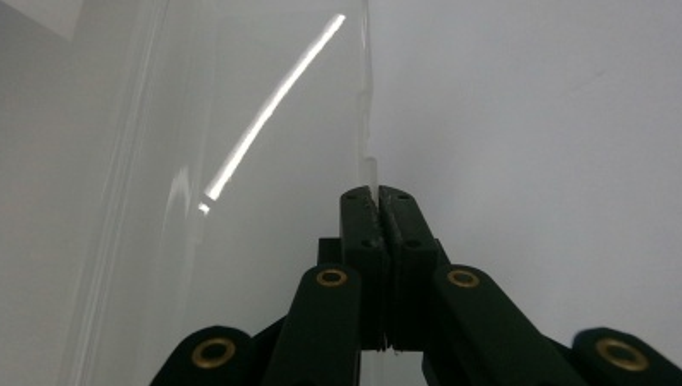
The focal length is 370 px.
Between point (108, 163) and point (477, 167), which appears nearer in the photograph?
point (477, 167)

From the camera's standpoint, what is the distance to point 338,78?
0.176 meters

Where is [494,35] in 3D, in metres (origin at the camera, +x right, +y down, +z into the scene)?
(0.069, -0.071, 0.166)

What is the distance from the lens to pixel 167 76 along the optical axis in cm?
19.9

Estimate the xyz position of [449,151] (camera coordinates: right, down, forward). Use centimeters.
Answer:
(4.4, -1.7, 15.0)

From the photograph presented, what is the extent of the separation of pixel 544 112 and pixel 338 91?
0.088m

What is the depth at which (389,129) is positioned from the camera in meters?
0.160

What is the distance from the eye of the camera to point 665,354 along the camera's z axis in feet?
0.371

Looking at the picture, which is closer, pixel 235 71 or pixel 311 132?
pixel 311 132

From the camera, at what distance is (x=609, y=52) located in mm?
152

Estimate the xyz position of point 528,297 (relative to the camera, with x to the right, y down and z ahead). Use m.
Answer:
(0.064, 0.036, 0.126)

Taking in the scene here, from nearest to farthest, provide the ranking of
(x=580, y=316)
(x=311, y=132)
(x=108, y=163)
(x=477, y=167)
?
(x=580, y=316) < (x=477, y=167) < (x=311, y=132) < (x=108, y=163)

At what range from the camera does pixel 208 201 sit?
6.64 inches

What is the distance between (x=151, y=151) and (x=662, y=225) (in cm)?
21.5

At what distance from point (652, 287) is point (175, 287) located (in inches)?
6.91

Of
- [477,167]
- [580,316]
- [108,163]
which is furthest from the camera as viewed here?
[108,163]

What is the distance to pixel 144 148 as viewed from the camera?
187 millimetres

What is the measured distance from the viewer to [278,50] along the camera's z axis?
18.9 centimetres

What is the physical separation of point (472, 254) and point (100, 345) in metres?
0.160

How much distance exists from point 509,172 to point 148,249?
158mm

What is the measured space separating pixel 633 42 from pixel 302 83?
142 millimetres

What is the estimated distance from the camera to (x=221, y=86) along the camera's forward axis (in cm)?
18.9

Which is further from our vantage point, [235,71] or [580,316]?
[235,71]
